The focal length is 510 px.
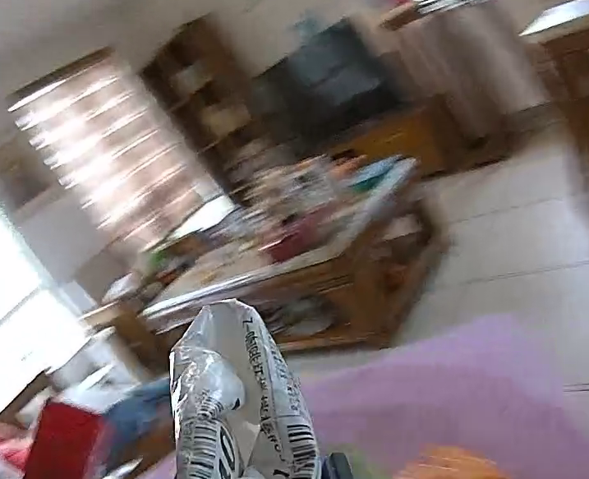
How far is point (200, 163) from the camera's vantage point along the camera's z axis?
14.572 feet

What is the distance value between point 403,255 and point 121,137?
111.71 inches

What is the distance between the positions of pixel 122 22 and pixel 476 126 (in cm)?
333.7

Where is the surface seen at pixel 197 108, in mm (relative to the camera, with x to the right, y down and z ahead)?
(-797, -1140, 4181)

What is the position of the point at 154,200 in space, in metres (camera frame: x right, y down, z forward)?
(-1.138, -0.350, 4.087)

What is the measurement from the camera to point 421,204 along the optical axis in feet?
7.36

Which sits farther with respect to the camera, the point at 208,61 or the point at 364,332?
the point at 208,61

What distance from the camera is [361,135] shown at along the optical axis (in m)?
3.32

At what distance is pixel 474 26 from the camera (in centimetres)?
291.7

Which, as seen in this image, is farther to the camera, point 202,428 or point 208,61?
point 208,61

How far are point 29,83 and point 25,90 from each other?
77mm

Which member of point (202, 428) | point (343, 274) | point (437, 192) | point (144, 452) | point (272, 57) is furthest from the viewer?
point (272, 57)

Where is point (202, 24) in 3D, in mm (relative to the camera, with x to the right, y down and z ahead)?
(-716, -1818, 3909)

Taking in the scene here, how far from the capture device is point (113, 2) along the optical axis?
4.04m

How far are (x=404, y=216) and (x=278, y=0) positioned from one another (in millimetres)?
2204

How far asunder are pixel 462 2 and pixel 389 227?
1.83 m

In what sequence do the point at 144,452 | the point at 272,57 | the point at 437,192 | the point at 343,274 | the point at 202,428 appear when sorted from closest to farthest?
the point at 202,428
the point at 144,452
the point at 343,274
the point at 437,192
the point at 272,57

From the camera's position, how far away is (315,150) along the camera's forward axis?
149.24 inches

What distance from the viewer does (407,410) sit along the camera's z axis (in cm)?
37.9

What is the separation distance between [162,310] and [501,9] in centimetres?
270.2

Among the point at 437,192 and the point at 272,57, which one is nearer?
the point at 437,192

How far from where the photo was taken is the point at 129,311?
2.88 meters

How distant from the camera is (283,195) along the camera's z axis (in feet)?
7.82
